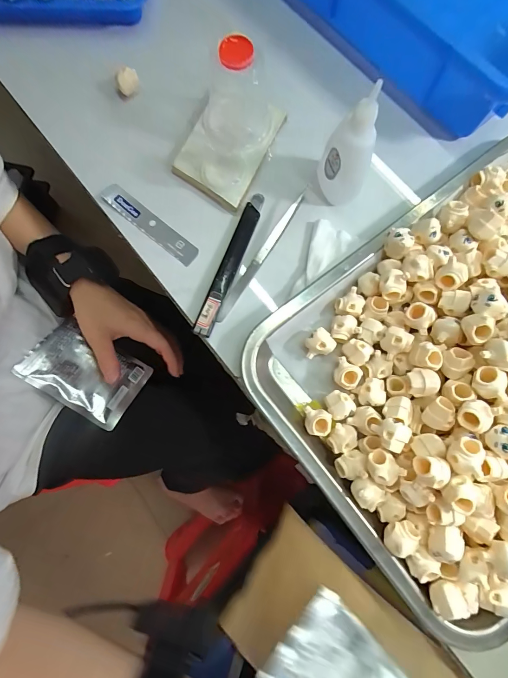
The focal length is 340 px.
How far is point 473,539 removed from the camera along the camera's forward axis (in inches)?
8.97

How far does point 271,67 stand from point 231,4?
0.080 meters

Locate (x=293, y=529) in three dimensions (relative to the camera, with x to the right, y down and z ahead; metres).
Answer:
(0.038, 0.183, 0.327)

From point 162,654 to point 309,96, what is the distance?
1.622 feet

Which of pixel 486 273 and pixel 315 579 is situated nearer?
pixel 486 273

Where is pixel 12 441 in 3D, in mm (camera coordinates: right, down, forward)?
(-268, 113, 376)

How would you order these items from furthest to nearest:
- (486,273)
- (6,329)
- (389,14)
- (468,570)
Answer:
(6,329) > (389,14) > (486,273) > (468,570)

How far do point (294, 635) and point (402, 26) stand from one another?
48.3 centimetres

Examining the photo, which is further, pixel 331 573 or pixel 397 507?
pixel 331 573

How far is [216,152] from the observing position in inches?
11.62

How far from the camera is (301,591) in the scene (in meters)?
0.303

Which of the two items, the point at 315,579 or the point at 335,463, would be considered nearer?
the point at 335,463

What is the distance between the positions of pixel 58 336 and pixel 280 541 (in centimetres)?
34.8

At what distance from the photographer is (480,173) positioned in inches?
10.92

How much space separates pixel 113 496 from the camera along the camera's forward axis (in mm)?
951

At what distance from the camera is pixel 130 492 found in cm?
96.3

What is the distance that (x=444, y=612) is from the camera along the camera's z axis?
21.5cm

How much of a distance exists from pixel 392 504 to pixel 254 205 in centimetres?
25.7

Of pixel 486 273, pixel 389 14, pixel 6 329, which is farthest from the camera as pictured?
pixel 6 329

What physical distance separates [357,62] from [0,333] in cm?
45.6

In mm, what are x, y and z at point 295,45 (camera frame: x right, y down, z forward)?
(40, -279, 323)

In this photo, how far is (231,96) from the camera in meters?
0.310

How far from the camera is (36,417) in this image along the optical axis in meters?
0.402
